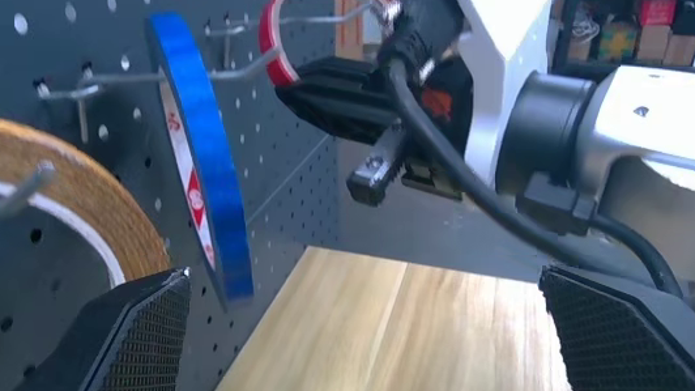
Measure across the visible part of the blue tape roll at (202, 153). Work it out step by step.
Real size: about 9.8 cm
Opposite edges: (165, 13), (241, 299)
Size in pixels = sqrt((241 - 165)^2 + (299 - 13)^2) = 296 px
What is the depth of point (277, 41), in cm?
24.3
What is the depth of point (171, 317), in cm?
9.3
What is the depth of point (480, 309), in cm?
42.7
